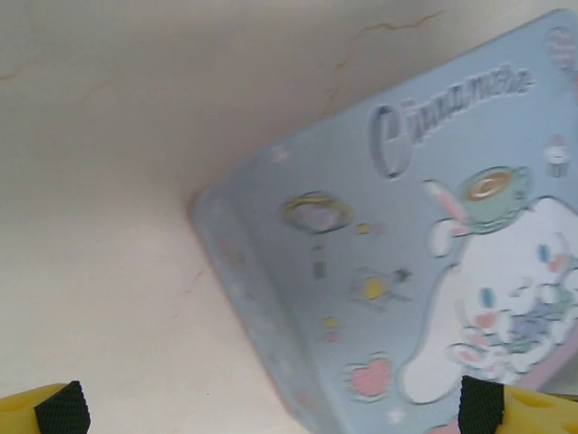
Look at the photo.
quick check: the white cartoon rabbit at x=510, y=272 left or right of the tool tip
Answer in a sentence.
I'm going with right.
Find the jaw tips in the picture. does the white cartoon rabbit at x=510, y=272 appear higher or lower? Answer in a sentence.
The white cartoon rabbit at x=510, y=272 is higher in the picture.
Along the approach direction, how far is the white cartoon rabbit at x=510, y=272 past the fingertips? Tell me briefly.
About 3 inches.
